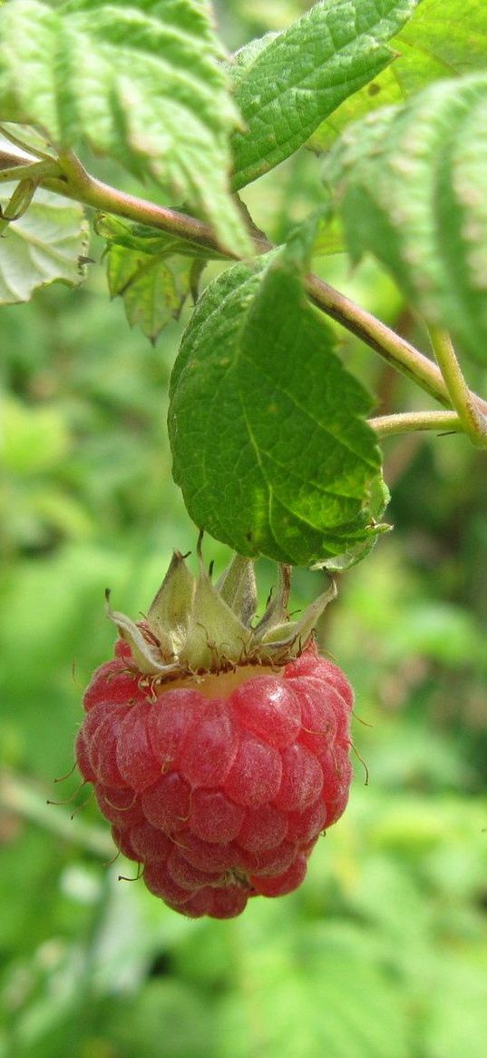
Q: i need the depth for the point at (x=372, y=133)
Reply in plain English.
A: 10 cm or so.
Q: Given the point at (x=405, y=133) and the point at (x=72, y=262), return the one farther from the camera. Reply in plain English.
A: The point at (x=72, y=262) is further.
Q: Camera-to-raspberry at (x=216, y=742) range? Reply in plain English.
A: That's 13 cm.
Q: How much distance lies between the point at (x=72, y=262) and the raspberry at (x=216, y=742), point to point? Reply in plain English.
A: Approximately 4 cm.
